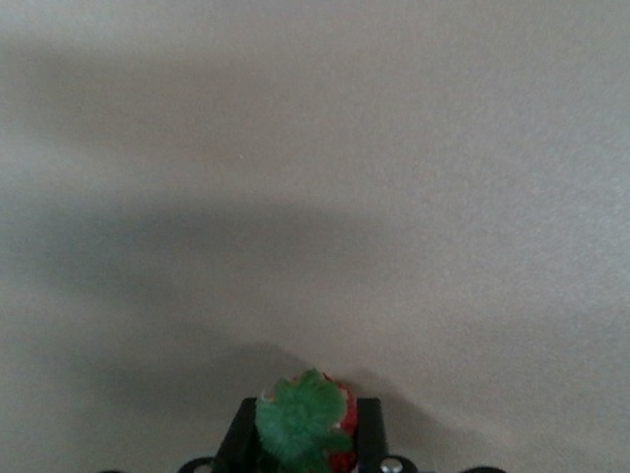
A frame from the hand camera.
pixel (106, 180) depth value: 18.6cm
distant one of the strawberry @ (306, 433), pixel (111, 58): pixel (111, 58)
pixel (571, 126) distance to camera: 15.2cm
